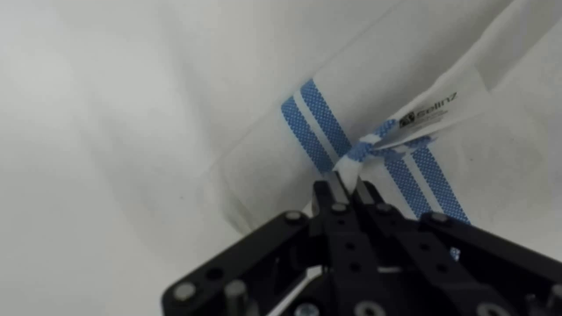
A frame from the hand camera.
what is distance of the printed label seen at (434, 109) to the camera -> 17.6 cm
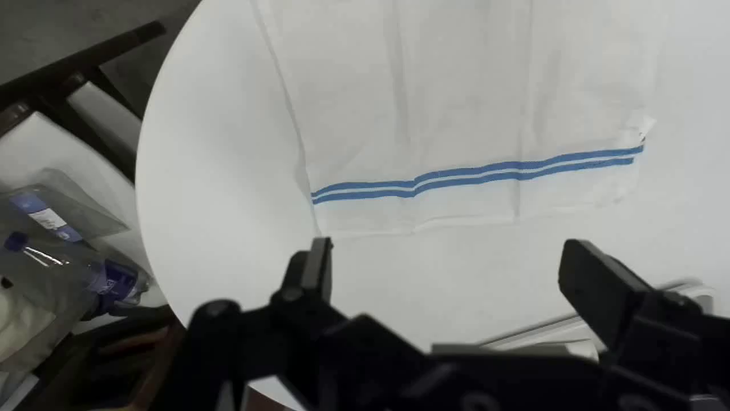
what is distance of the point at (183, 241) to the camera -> 58.2 cm
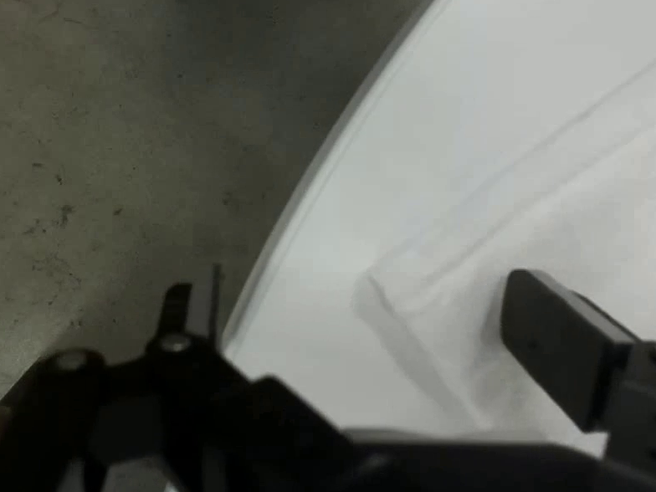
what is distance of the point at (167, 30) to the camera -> 89.1 cm
